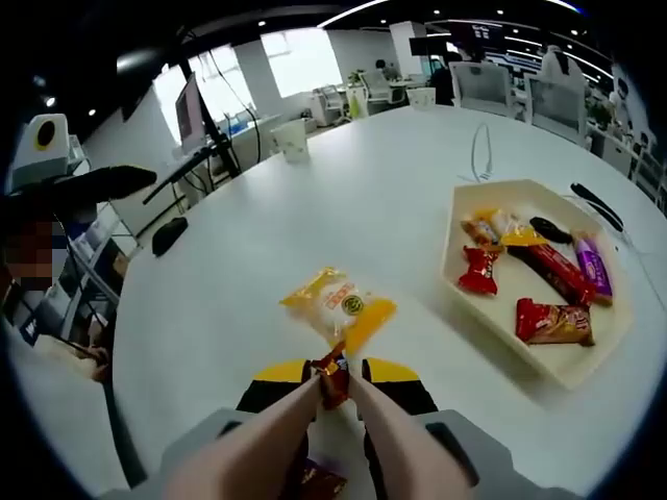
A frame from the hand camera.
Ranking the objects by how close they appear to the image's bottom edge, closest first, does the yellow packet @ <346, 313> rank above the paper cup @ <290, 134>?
Yes
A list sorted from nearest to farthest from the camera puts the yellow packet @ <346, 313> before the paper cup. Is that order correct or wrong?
Correct
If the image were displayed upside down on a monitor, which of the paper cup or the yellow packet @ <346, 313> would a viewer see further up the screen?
The yellow packet
